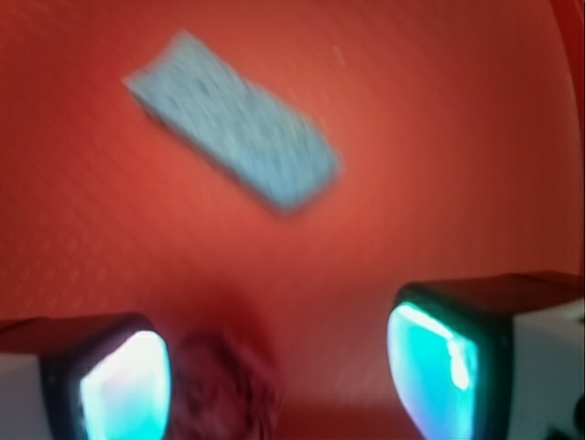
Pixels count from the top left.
viewer distance to the spot at pixel (28, 116)	0.116 m
real distance the spot at pixel (564, 168) to the spot at pixel (366, 277)	0.100 m
estimated depth of the spot at pixel (366, 277)	0.119 m
the spot at pixel (48, 236) distance to camera	0.118 m
the spot at pixel (564, 168) distance to camera	0.119 m
the spot at pixel (316, 412) z-depth	0.119 m
the spot at pixel (413, 59) z-depth	0.116 m
viewer distance to the spot at pixel (228, 82)	0.109 m
